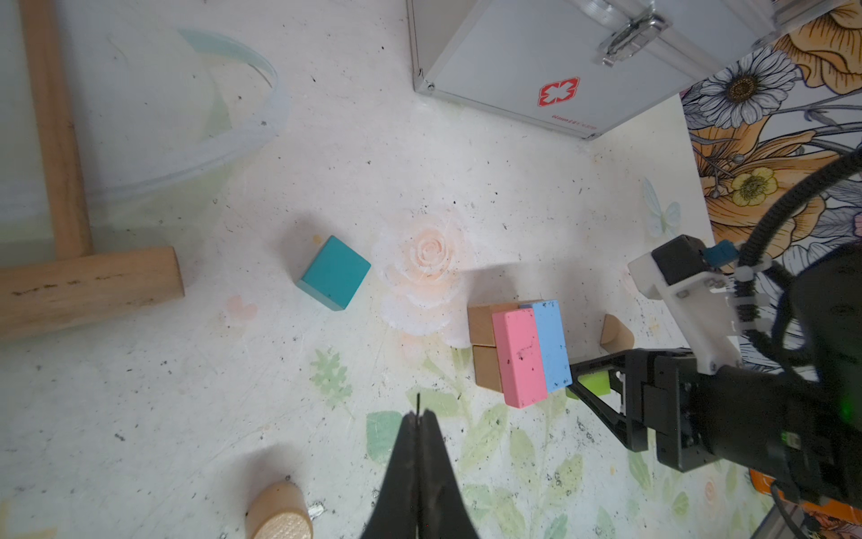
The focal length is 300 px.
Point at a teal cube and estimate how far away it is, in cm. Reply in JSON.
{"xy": [330, 281], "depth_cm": 17.3}
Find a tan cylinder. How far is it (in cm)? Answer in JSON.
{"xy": [276, 517], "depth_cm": 14.3}
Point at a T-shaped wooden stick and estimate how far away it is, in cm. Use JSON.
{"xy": [82, 289], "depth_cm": 12.8}
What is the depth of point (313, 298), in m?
0.193
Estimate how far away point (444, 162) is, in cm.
26.5
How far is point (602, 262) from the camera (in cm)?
35.1
